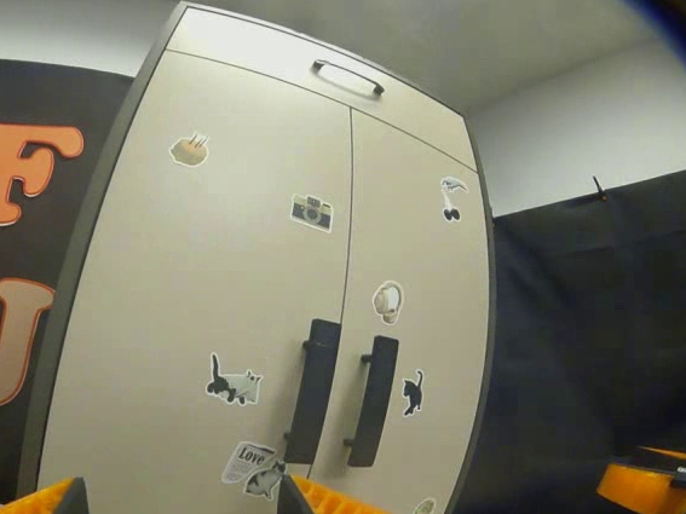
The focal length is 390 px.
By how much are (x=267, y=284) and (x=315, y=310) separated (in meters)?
0.058

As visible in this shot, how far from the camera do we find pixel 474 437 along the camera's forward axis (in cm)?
47.1

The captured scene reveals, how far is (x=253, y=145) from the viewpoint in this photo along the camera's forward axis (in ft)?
1.346

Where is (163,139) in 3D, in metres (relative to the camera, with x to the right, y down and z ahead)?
(-0.174, -0.145, 0.357)

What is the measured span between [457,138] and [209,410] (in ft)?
1.957

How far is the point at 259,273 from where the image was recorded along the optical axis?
367 millimetres

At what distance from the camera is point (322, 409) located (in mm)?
337

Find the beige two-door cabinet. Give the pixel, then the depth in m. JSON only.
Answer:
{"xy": [190, 348], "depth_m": 0.313}

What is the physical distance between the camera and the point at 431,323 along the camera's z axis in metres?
0.470

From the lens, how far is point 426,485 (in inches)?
16.68

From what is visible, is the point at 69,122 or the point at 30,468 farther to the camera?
the point at 69,122

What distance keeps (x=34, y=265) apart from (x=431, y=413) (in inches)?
29.94

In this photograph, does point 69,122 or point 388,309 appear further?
point 69,122

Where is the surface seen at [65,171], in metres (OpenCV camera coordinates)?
(-0.569, -0.238, 0.661)

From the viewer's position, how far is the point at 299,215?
41.1cm

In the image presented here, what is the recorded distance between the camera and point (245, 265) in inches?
14.23

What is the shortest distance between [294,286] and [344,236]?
0.301 ft

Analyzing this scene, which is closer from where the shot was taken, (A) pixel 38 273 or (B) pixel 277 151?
(B) pixel 277 151
